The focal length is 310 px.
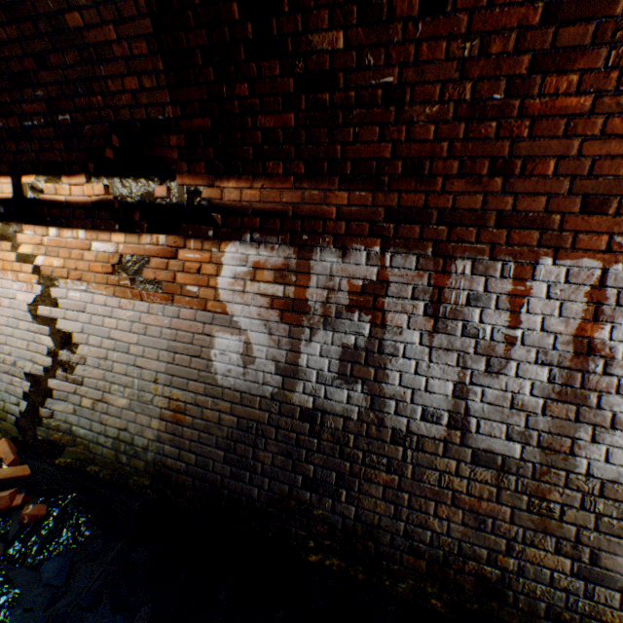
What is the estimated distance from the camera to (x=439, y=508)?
1.90 meters

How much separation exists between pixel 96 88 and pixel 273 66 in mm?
1461

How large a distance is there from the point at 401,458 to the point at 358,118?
212cm

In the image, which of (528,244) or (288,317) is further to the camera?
(288,317)

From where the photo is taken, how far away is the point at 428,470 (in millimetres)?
1922

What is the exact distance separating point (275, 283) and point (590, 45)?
2.02 metres

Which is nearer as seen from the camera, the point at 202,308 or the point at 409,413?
the point at 409,413

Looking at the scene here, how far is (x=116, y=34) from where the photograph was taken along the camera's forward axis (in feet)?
6.87

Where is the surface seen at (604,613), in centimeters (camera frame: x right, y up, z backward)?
(155, -160, -165)

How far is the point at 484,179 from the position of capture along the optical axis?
1.77 m

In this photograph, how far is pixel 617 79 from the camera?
147 cm

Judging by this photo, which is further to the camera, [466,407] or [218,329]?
[218,329]

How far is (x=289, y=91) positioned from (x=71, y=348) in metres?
2.78

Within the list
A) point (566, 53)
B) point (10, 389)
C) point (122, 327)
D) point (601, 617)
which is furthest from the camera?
point (10, 389)

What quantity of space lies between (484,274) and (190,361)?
2156mm

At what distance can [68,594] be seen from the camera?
2.08 m

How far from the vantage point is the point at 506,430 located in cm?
180

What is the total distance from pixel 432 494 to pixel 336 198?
1.96 metres

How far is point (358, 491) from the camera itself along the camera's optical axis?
6.71ft

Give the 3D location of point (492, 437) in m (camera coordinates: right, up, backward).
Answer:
(1.06, -0.74, -1.82)

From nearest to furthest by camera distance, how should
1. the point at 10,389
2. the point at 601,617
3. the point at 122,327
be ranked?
the point at 601,617, the point at 122,327, the point at 10,389

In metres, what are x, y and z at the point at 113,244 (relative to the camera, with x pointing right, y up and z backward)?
(-1.71, 0.57, -2.68)

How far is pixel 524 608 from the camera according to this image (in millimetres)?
1756
